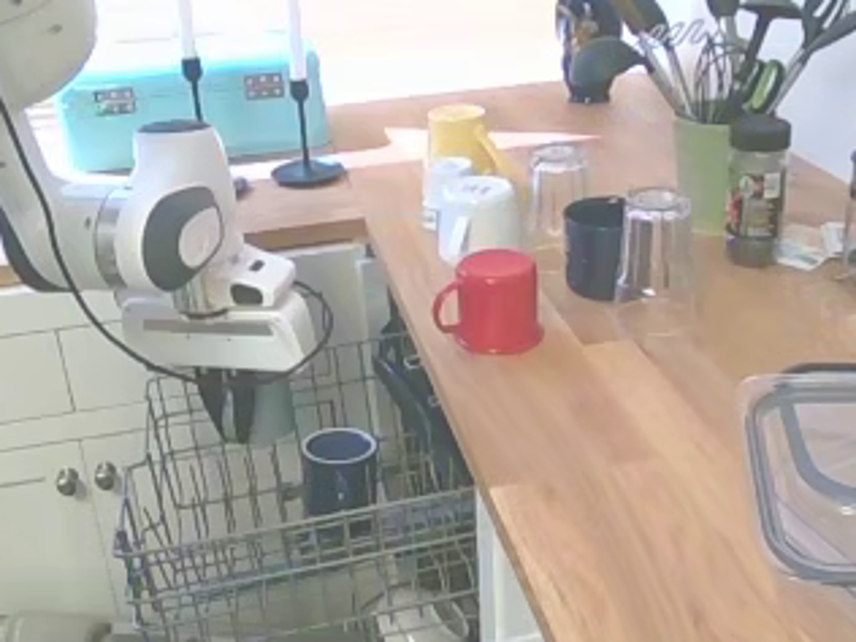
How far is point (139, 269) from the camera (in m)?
0.899
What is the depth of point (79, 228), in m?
0.904
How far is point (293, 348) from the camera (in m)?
1.033
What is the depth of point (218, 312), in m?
1.037
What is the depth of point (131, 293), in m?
1.071
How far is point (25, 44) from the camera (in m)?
0.735
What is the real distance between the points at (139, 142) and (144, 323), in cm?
21.4
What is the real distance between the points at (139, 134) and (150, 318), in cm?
20.9
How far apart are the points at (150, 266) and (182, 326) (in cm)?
18.3
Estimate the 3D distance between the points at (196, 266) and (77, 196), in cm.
12.0
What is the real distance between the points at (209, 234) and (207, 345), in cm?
16.6
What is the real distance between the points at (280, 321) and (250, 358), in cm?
6.6
